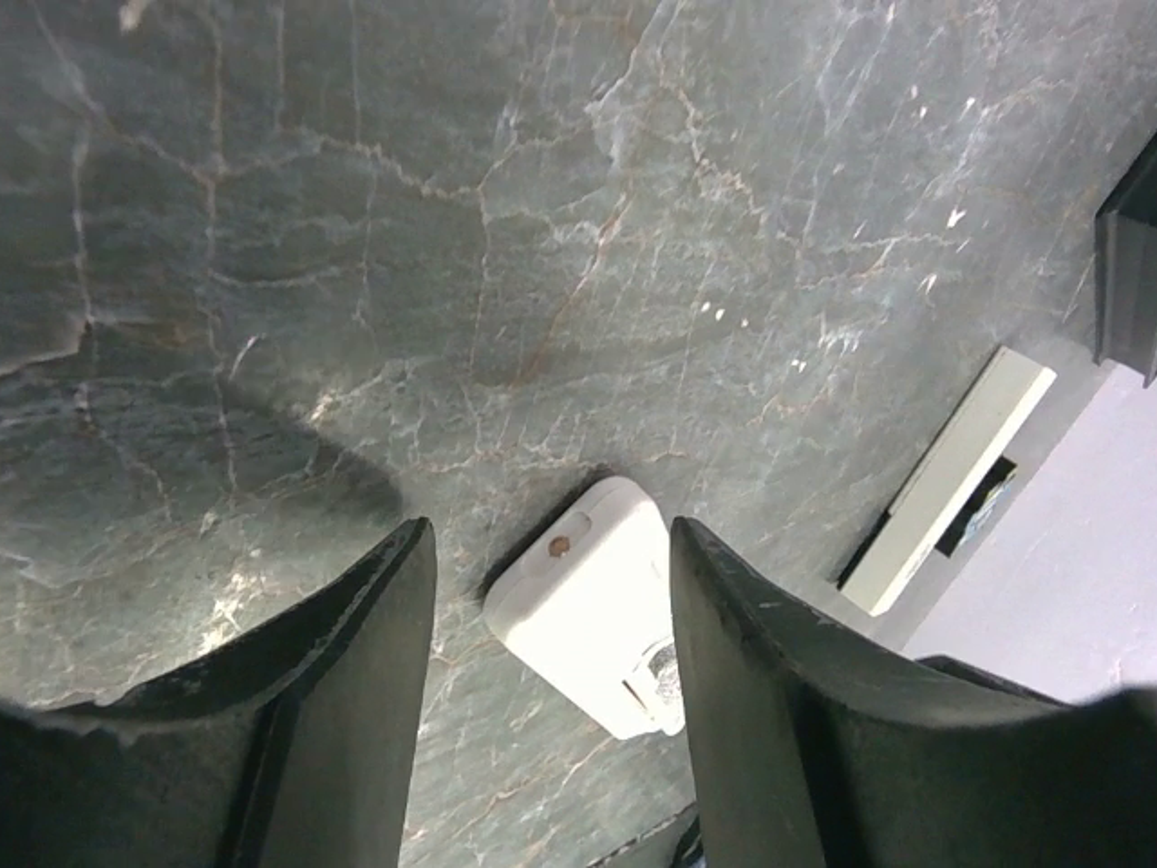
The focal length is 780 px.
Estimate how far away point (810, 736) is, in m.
0.067
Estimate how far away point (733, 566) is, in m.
0.115
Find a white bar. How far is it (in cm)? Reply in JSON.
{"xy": [1007, 389], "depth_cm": 37.6}
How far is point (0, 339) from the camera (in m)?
0.087
